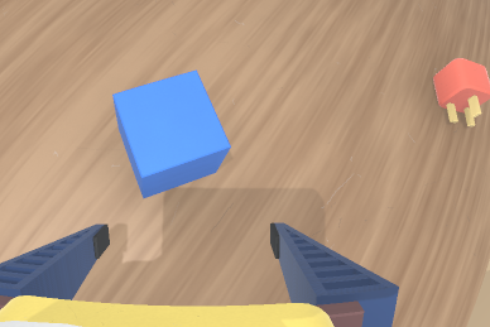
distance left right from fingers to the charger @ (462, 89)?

Right 200mm.

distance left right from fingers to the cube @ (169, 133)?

Left 10mm.

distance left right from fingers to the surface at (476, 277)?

Right 210mm.

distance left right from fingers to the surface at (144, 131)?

Left 21mm.

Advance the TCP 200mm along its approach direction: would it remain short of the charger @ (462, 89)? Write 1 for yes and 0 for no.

0

